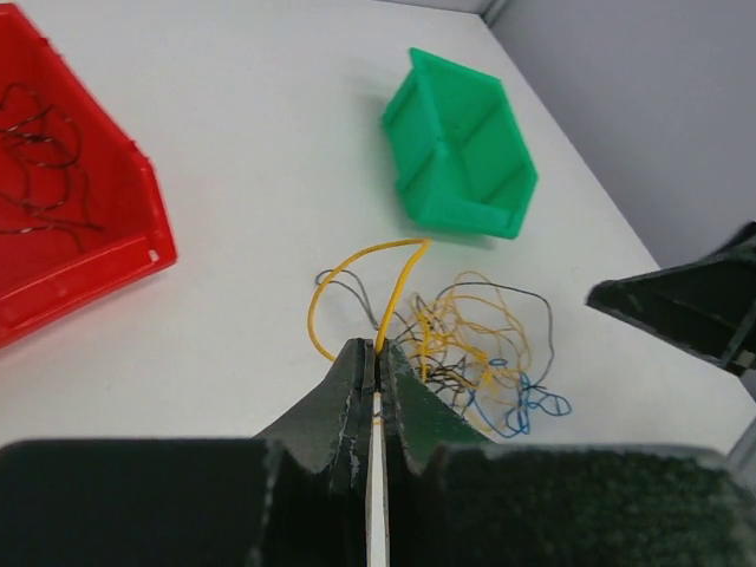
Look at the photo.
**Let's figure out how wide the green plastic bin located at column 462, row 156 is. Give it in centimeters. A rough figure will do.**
Approximately 17 centimeters

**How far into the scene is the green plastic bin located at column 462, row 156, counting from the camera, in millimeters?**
Approximately 596 millimeters

